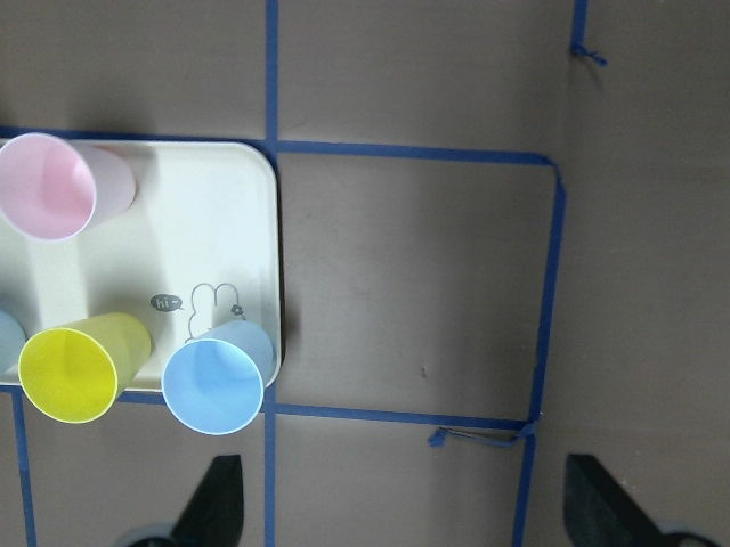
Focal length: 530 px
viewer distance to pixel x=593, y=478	12.9 centimetres
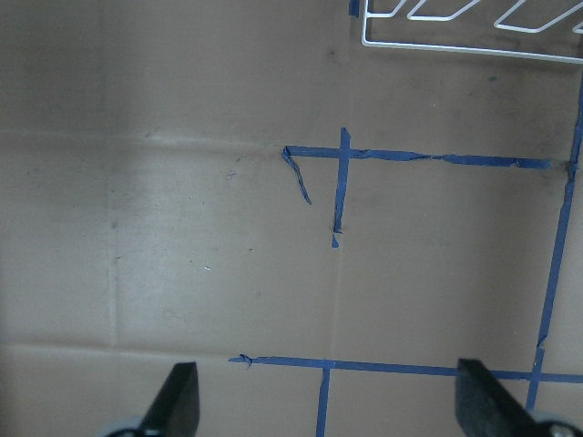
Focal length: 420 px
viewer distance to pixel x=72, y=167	45.3 centimetres
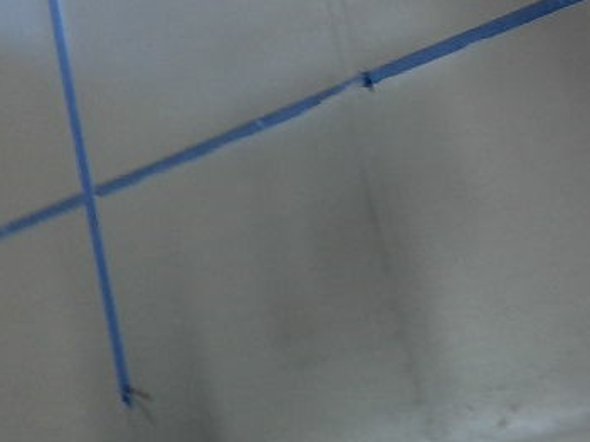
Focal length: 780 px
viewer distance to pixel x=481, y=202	46.9 centimetres
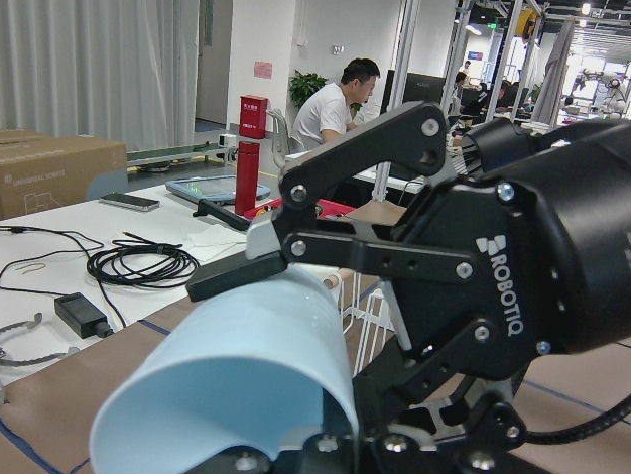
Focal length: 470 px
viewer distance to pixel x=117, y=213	132.2 centimetres
